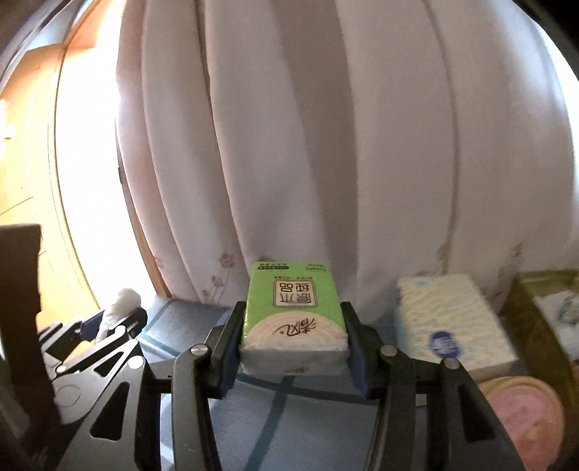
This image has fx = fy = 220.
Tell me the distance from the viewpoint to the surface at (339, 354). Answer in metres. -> 0.085 m.
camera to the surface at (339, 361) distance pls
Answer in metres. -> 0.087 m.
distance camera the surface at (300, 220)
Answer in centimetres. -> 19.8 cm.
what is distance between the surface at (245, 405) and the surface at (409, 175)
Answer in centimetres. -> 23.7 cm.
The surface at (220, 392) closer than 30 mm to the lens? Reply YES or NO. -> NO.
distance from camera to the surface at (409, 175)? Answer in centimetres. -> 15.7 cm.
